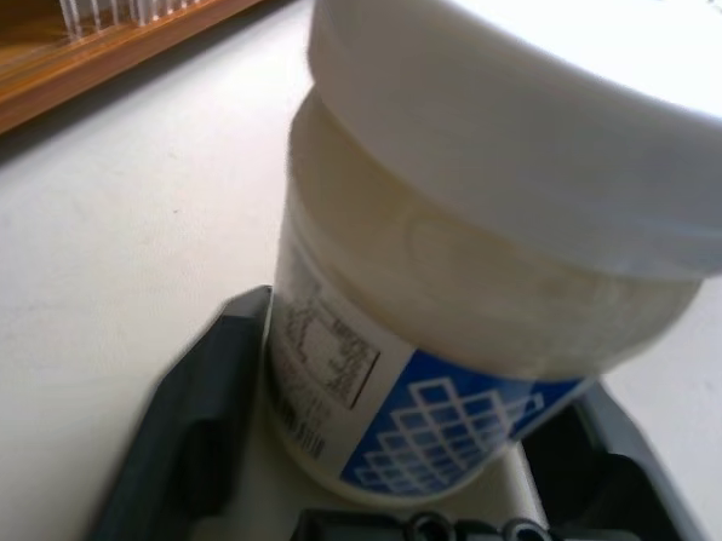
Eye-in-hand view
Operator: Tell me how far into the scene the surface at <317, 287> sits, measured from the camera.
A. 6 centimeters
B. 9 centimeters
C. 4 centimeters
D. 3 centimeters
Robot: A
Operator: Which one is closer to the lens, the surface at <545, 68> or the surface at <311, 433>, in this image?
A. the surface at <311, 433>
B. the surface at <545, 68>
Robot: B
Operator: Calculate the distance from the surface at <47, 242> to the bottle @ <459, 349>.
A. 30 centimeters
B. 11 centimeters
C. 18 centimeters
D. 47 centimeters
Robot: B
Operator: Depth estimate for the bottle @ <459, 349>, please.
A. 9 centimeters
B. 6 centimeters
Robot: B
Operator: Looking at this photo, would you say the surface at <429, 436> is nearer to the camera than the surface at <47, 242>?
A. No
B. Yes
Robot: B
Operator: what is distance between the surface at <429, 436> and the surface at <545, 68>
A. 5 centimeters
B. 3 centimeters
C. 2 centimeters
Robot: A
Operator: how far away is the surface at <97, 262> from the camera in this shot
A. 12 centimeters
B. 6 centimeters
Robot: A
Operator: How far from the camera would you say the surface at <50, 229> is?
A. 1 centimeter
B. 6 centimeters
C. 3 centimeters
D. 13 centimeters
Robot: D
